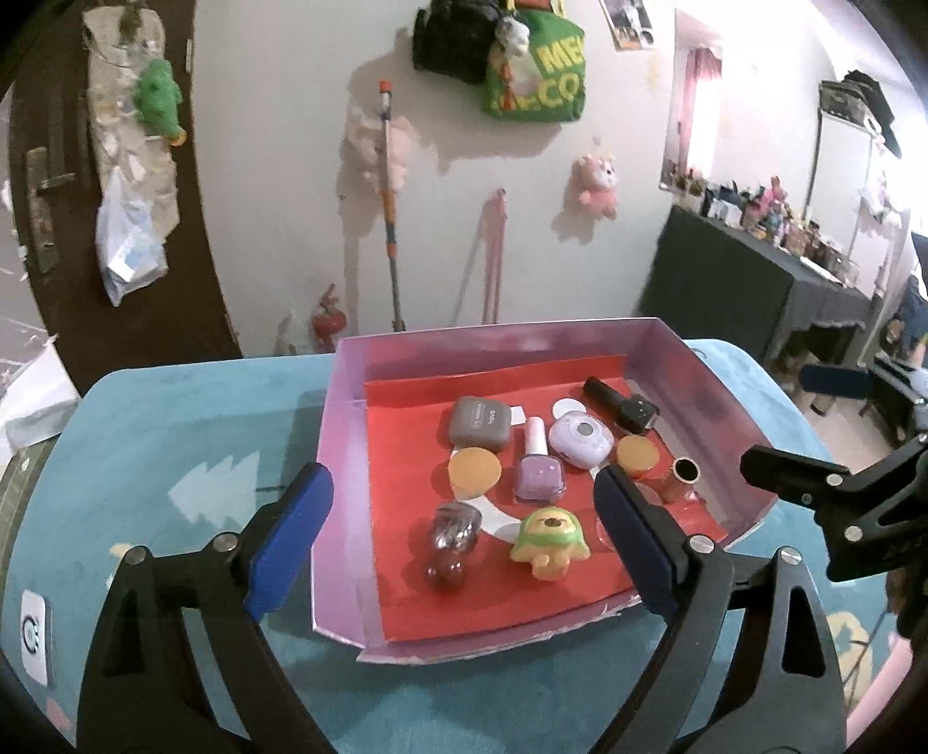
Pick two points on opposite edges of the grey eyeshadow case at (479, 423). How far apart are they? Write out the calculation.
Physical size ≈ 4.9 cm
Endpoints: (449, 421), (511, 427)
Apparent size = √((511 − 449)² + (427 − 421)²) = 62 px
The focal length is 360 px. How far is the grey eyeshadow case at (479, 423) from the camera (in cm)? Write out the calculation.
Depth = focal length × physical size ÷ apparent size = 360 × 4.9 ÷ 62 = 28.5 cm
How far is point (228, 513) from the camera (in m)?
0.215
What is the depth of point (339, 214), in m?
1.080
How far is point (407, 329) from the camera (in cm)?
140.4
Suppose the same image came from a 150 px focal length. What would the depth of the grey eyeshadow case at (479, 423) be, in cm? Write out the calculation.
Depth = focal length × physical size ÷ apparent size = 150 × 4.9 ÷ 62 = 11.9 cm
